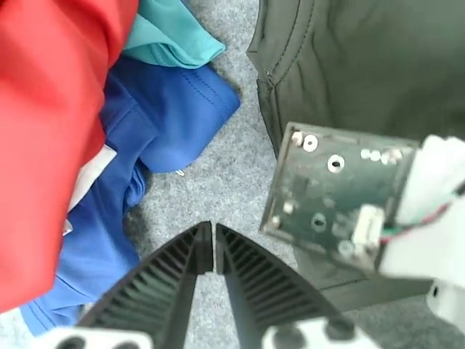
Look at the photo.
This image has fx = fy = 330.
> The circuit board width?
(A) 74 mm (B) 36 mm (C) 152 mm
(B) 36 mm
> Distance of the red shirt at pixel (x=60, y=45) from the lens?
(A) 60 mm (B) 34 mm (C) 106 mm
(C) 106 mm
